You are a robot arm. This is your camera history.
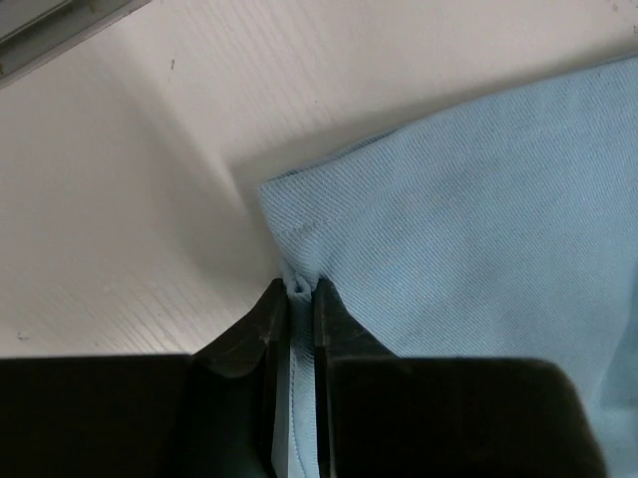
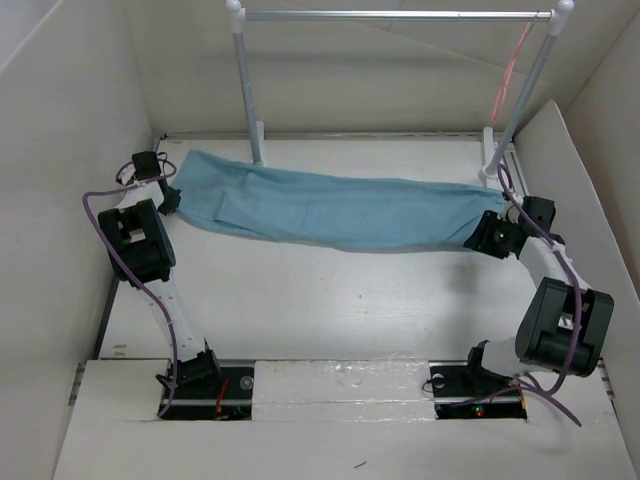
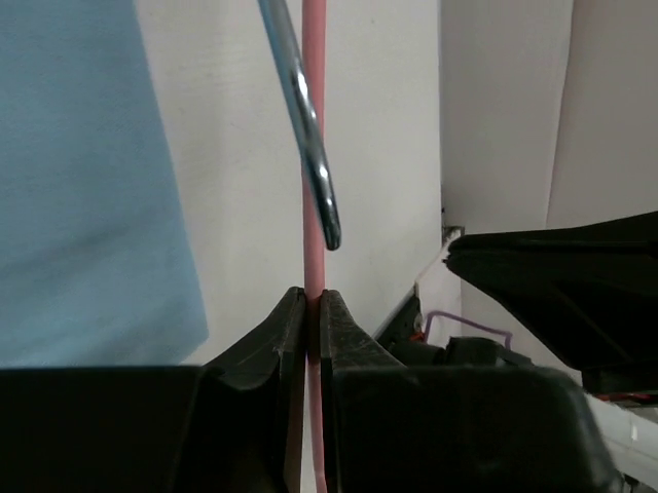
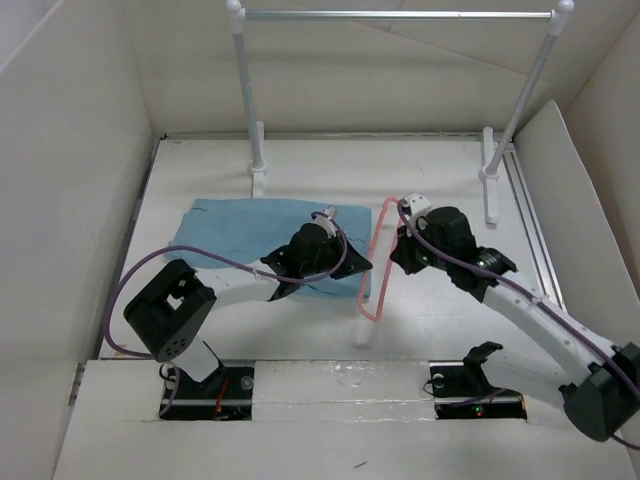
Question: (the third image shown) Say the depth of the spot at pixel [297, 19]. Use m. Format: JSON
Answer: {"estimate_m": 0.272}

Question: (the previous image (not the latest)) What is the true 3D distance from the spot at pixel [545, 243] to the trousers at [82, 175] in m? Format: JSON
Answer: {"estimate_m": 0.187}

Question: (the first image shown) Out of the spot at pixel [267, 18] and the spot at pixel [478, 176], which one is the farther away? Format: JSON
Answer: {"estimate": "spot at pixel [478, 176]"}

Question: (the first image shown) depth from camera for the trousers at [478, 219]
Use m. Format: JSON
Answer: {"estimate_m": 0.158}

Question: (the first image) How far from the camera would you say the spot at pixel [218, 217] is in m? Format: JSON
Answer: {"estimate_m": 0.140}

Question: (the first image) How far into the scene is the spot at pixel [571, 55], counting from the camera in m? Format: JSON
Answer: {"estimate_m": 0.159}

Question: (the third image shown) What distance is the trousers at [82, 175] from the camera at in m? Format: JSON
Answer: {"estimate_m": 0.167}

